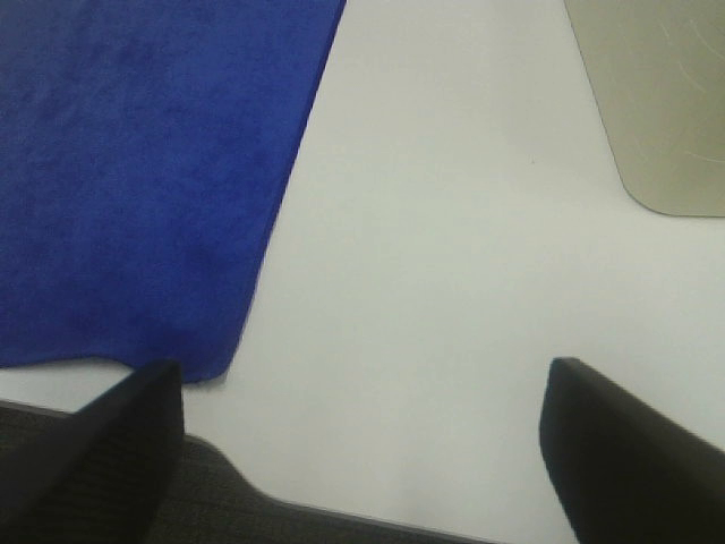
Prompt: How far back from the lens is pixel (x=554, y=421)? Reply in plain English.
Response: Pixel (x=554, y=421) has a depth from the camera of 115 mm.

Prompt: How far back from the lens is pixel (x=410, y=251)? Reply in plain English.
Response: Pixel (x=410, y=251) has a depth from the camera of 389 mm.

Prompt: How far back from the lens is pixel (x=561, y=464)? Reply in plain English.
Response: Pixel (x=561, y=464) has a depth from the camera of 112 mm.

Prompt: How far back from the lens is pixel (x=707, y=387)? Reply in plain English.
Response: Pixel (x=707, y=387) has a depth from the camera of 340 mm.

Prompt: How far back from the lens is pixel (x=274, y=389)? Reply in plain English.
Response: Pixel (x=274, y=389) has a depth from the camera of 335 mm.

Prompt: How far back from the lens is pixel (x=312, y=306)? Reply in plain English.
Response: Pixel (x=312, y=306) has a depth from the camera of 364 mm.

